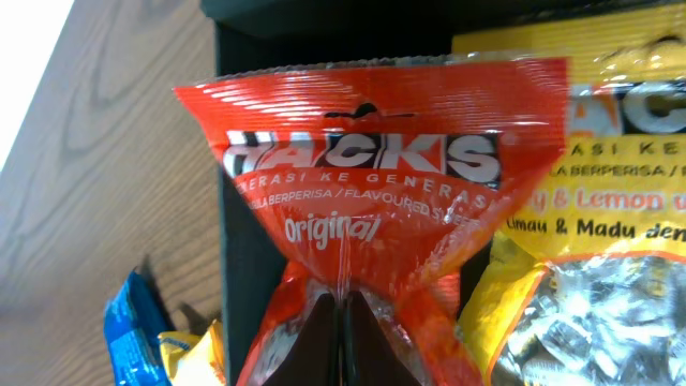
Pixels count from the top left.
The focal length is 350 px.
Q: What is the true 3D distance from point (73, 320) to point (136, 110)?
A: 52 centimetres
B: 26 centimetres
C: 105 centimetres
A: B
Q: What is the true 3D distance from point (197, 248) to point (458, 211)?
A: 48 centimetres
B: 226 centimetres
C: 22 centimetres
D: 104 centimetres
A: C
Q: What is the true 3D distance from point (130, 44) to point (129, 18)?
A: 1 centimetre
B: 2 centimetres
A: B
Q: depth check: point (197, 248) vs point (321, 218), which is farther
A: point (321, 218)
B: point (197, 248)
A: B
Q: Camera distance of point (458, 211)?
A: 9 centimetres
B: 6 centimetres
A: A
Q: Point (73, 320) and point (136, 110): which is further from the camera?
A: point (73, 320)
B: point (136, 110)
A: A
